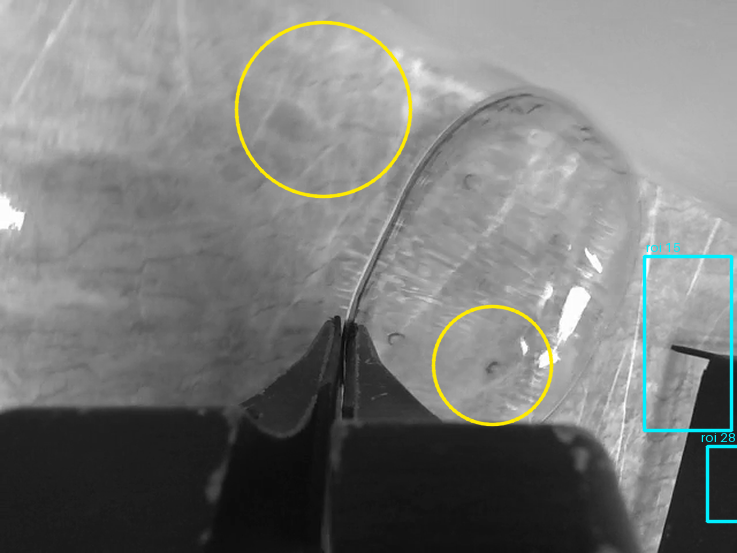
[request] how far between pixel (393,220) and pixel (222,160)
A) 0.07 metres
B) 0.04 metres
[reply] A
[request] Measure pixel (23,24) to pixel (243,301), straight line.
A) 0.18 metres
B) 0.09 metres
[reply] B
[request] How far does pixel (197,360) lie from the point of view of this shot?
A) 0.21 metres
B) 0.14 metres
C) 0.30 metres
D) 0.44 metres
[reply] B
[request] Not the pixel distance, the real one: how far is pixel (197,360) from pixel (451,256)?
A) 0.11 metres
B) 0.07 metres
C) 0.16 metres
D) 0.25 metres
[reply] A
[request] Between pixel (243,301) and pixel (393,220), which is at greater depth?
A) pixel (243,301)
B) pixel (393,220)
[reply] B
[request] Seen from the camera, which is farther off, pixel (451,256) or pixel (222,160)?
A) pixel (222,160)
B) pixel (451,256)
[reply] B
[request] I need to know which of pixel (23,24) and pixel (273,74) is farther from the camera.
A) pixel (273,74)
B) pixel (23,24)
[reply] A
